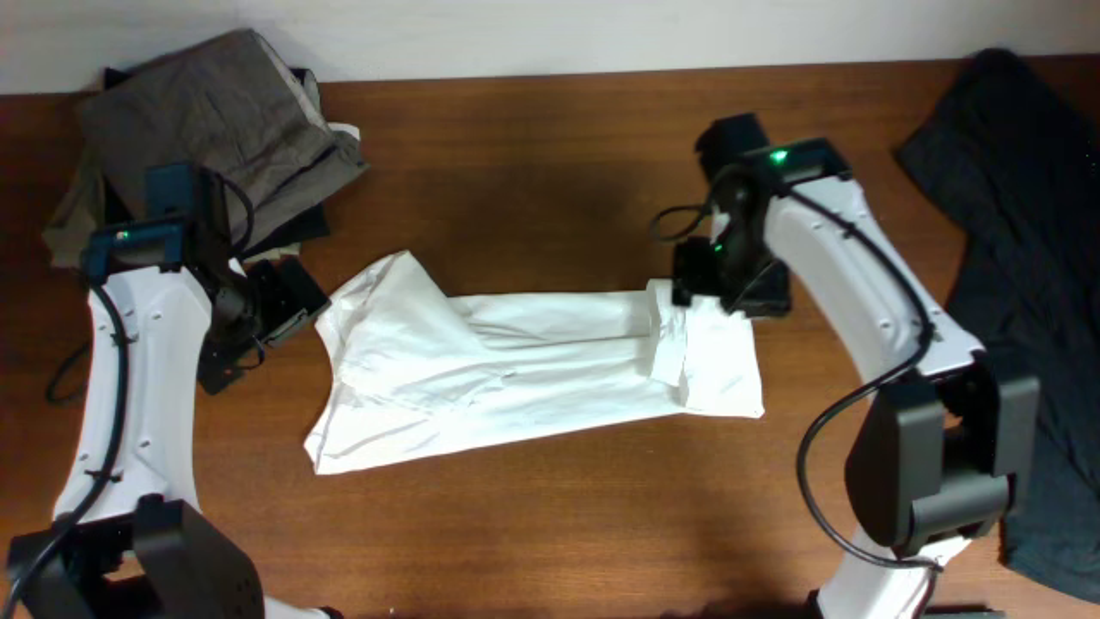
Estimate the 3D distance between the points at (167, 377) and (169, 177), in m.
0.212
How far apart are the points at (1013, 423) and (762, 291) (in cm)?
31.2
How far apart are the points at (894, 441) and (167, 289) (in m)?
0.464
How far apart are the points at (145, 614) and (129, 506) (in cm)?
7.0
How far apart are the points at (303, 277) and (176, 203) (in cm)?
15.4
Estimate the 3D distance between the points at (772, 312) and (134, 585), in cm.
58.1
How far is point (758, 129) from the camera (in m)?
0.683
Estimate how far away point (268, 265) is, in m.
0.729
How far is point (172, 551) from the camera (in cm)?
40.9
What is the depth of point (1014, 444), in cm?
47.3
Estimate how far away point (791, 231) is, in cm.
57.6
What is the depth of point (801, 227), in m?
0.564
